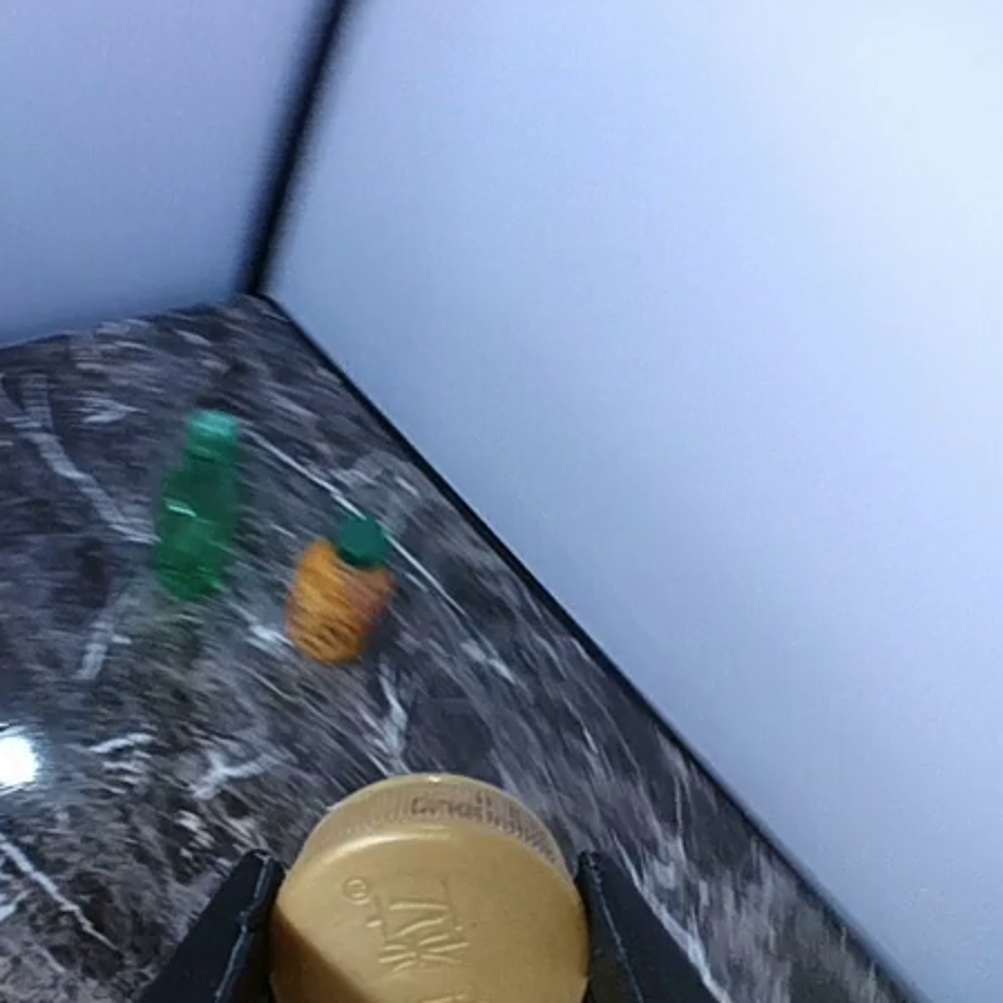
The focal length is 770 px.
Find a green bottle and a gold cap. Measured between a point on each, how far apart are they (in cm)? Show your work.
Green bottle: at (197, 505), depth: about 49.3 cm
Gold cap: at (430, 925), depth: about 7.7 cm
Difference in the image plane: about 15.8 cm
Depth difference = 49.3 - 7.7 = 41.6 cm
Straight-line distance = sqrt(difference in the image plane^2 + depth difference^2) = sqrt(15.8^2 + 41.6^2) = 44.5 cm
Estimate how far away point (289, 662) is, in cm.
55.7
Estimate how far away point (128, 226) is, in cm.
72.8
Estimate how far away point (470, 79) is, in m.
0.614
